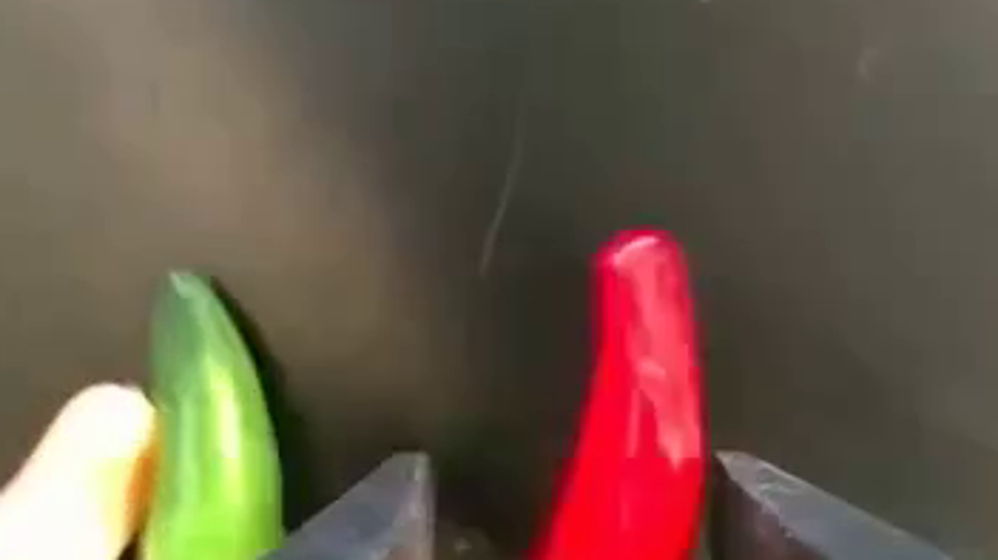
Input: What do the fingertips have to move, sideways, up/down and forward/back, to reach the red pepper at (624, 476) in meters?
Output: Right 0.003 m, up 0.005 m and back 0.005 m.
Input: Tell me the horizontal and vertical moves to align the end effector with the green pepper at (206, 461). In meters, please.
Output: Left 0.045 m and up 0.005 m.
